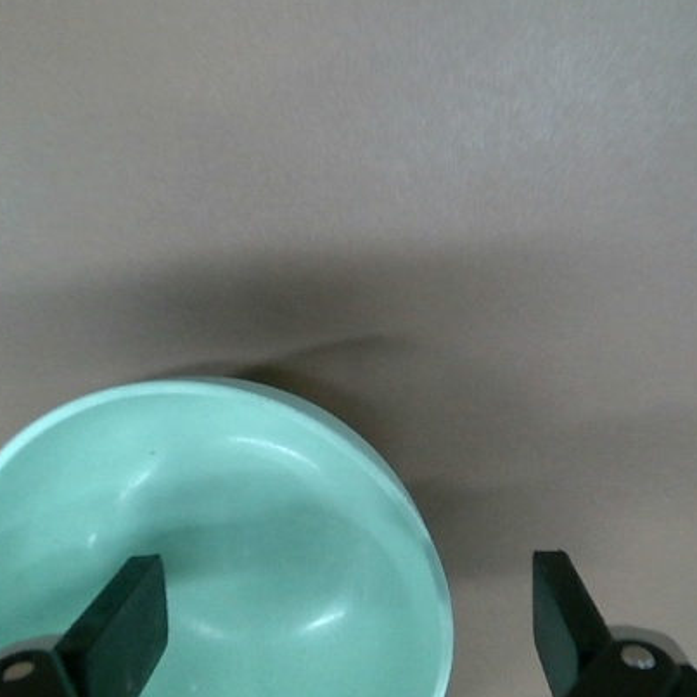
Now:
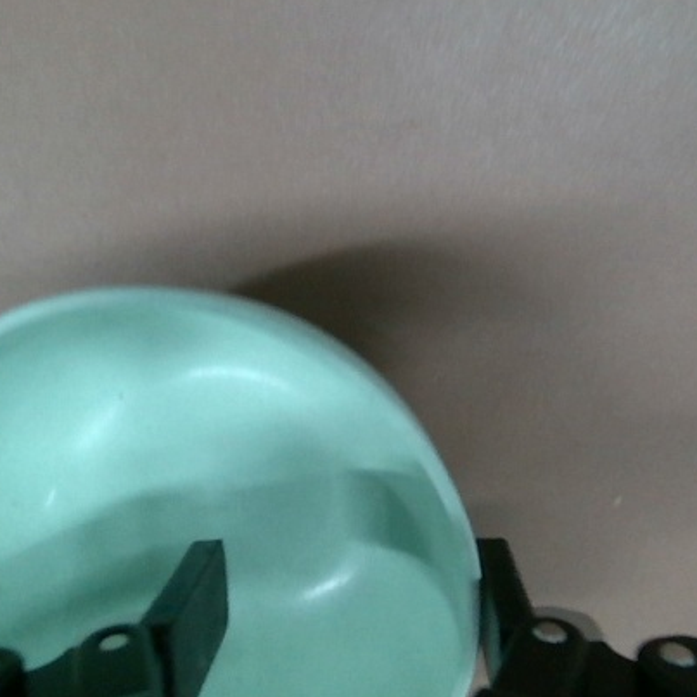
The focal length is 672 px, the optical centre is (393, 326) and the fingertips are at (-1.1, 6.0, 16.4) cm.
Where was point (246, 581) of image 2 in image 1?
[248, 615]
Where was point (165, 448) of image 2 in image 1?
[188, 500]
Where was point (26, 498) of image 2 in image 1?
[70, 539]
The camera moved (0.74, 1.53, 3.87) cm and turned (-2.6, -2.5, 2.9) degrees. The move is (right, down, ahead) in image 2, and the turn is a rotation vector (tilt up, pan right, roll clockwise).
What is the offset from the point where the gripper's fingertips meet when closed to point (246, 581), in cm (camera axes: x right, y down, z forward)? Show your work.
Match in image 1: (248, 615)
Lens distortion: small
Without the rotation = (248, 615) rotated by (2.6, 2.5, -2.9) degrees = (294, 583)
Parallax in x = 294 − 246 = 48 px
Pixels from centre = 294 − 393 = -99 px
Depth = (focal length × move right − pixels from centre × move ahead) / parallax = (672 × 0.74 − (-99) × 3.87) / 48 = (497.28 − (-383.13)) / 48 = 880.41 / 48 = 18.3 cm
Right of the camera = (x − centre x) × depth / focal length = (246 − 393) × 18.3 / 672 = -4.0 cm
Down from the camera = (y − centre y) × depth / focal length = (581 − 326) × 18.3 / 672 = 6.9 cm
From the fingertips = (right, down, depth) − fingertips = (-4.0, 6.9, 18.3) − (-1.1, 6.0, 16.4) = (-2.9, 0.9, 1.9) cm
Between the fingers? no
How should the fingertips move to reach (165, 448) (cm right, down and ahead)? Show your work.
Match in image 1: (188, 500)
Lens distortion: small
Without the rotation = (188, 500) rotated by (2.6, 2.5, -2.9) degrees = (230, 475)
Parallax in x = 230 − 165 = 65 px
Pixels from centre = 230 − 393 = -163 px
Depth = (focal length × move right − pixels from centre × move ahead) / parallax = (672 × 0.74 − (-163) × 3.87) / 65 = (497.28 − (-630.81)) / 65 = 1128.09 / 65 = 17.4 cm
Right of the camera = (x − centre x) × depth / focal length = (165 − 393) × 17.4 / 672 = -5.9 cm
Down from the camera = (y − centre y) × depth / focal length = (448 − 326) × 17.4 / 672 = 3.2 cm
From the fingertips = (right, down, depth) − fingertips = (-5.9, 3.2, 17.4) − (-1.1, 6.0, 16.4) = (-4.8, -2.8, 1.0) cm
Between the fingers? no
